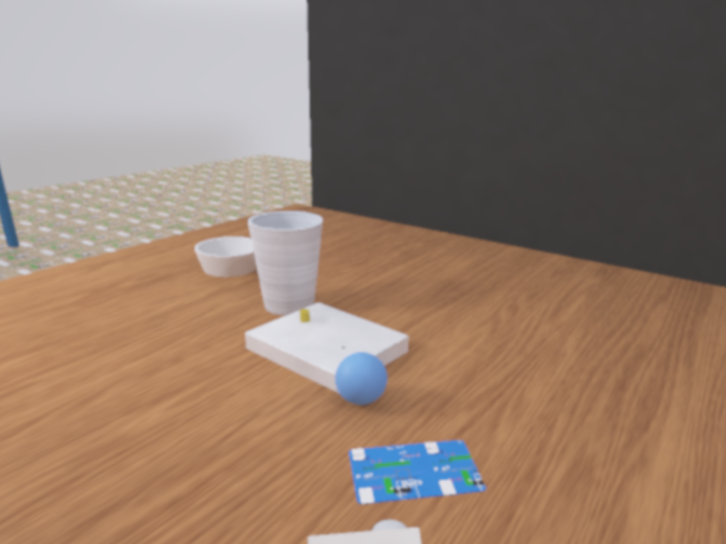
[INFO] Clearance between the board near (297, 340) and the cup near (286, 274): 17 mm
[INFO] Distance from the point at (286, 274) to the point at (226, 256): 147 mm
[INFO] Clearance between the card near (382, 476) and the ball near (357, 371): 45 mm
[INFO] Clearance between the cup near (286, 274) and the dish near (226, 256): 81 mm
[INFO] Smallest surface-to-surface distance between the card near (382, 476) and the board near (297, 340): 77 mm
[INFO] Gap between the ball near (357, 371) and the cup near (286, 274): 160 mm
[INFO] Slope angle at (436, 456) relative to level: 0 deg
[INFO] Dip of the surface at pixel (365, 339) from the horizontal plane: 0 deg
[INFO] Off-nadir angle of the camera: 70 deg
